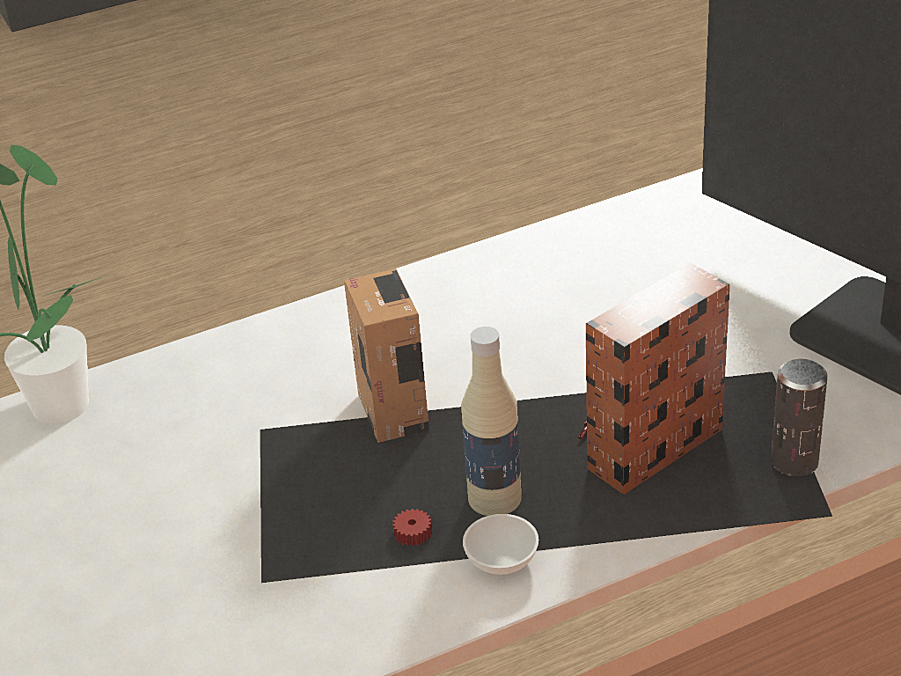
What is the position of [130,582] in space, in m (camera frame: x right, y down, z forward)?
(-0.346, 0.264, 1.736)

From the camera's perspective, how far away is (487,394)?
66.40 inches

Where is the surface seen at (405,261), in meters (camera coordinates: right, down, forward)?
(-0.104, -0.174, 3.670)

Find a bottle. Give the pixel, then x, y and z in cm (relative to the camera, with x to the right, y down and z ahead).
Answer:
[490,430], at (4.3, 9.9, 170.4)

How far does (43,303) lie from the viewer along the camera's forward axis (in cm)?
363.0

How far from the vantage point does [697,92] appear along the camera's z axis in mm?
4201

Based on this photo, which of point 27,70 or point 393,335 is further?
point 27,70

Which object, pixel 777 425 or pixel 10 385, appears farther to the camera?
pixel 10 385

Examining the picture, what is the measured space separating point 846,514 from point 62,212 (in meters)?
2.045

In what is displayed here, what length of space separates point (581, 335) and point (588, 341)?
0.315m

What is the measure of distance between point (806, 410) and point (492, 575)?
1.257 feet

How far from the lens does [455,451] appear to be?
186.9 cm

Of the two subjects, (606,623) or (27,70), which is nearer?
(606,623)

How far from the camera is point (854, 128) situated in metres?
1.866

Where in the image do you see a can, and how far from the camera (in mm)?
(798,417), 1742 mm

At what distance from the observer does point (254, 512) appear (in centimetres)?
181.0

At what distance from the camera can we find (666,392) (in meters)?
1.756

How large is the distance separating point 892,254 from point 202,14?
10.578 feet

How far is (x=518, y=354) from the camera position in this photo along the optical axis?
2008mm
